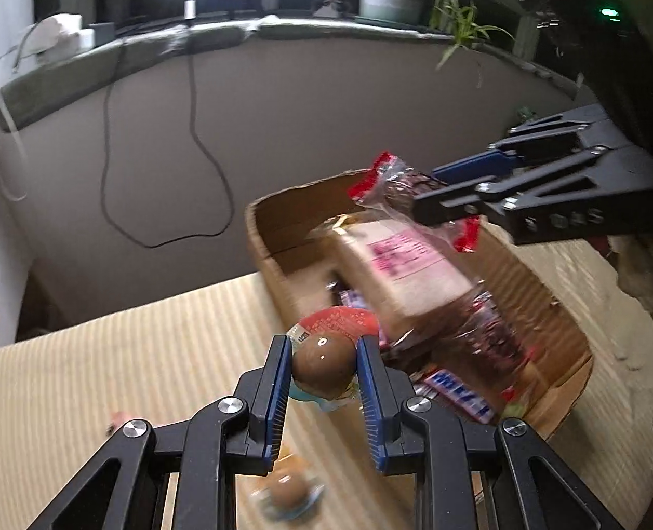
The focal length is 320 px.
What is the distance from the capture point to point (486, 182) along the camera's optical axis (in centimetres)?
13.7

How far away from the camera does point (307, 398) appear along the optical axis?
121 mm

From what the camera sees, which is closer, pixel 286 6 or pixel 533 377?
pixel 533 377

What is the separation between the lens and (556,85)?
688 mm

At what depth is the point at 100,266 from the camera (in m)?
0.50

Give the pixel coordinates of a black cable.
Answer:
(195, 140)

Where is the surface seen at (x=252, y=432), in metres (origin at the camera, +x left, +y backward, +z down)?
(0.019, -0.071, 0.042)

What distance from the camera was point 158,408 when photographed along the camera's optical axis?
18.5 cm

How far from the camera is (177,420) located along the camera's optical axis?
0.18 meters

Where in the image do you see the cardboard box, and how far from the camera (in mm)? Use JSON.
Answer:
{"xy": [559, 311], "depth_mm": 198}

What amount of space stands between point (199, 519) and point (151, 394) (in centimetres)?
18.9

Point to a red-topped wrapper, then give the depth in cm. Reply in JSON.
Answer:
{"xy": [323, 363], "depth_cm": 11.2}

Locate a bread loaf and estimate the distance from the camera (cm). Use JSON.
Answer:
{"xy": [397, 265], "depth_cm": 23.2}

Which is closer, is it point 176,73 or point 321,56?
point 176,73

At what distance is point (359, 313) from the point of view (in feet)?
0.45

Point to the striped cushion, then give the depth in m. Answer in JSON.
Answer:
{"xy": [70, 384], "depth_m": 0.179}

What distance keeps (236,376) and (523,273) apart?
236 mm

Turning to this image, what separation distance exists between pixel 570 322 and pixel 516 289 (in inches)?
2.22

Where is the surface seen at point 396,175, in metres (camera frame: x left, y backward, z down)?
(-0.044, -0.191, -0.056)

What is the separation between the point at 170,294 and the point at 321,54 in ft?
1.81

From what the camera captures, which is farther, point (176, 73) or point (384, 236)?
point (176, 73)

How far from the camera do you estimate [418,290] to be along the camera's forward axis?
219mm
